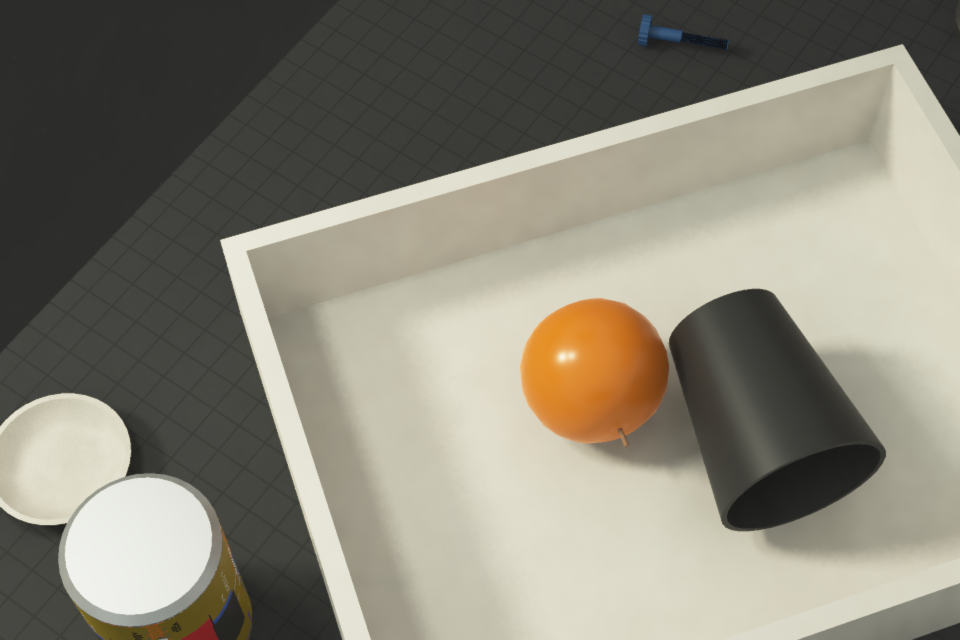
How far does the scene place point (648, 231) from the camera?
3.017ft

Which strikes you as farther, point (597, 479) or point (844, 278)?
point (844, 278)

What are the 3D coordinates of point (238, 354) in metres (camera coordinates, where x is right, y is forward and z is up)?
(-0.136, 0.884, -0.019)

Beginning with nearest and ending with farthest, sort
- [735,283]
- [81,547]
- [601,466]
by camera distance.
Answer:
[81,547] → [601,466] → [735,283]

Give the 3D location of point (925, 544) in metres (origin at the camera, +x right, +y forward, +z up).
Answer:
(0.232, 0.820, -0.117)

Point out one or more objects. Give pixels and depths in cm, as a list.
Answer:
- bowl [59,456]: 84.9 cm
- can [153,564]: 70.5 cm

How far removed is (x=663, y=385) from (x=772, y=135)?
0.186 metres

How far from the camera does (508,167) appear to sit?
0.855 m

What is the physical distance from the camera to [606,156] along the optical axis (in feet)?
2.854

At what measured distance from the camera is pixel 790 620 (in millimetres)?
725

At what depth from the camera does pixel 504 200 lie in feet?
2.863

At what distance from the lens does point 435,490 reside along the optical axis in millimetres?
838

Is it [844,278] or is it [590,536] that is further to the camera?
[844,278]

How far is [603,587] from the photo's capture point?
2.658ft

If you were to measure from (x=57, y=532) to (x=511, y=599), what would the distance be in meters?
0.243

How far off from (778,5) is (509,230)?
25.5 centimetres

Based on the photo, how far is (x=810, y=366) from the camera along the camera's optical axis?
78.6 cm

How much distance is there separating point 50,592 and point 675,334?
351mm
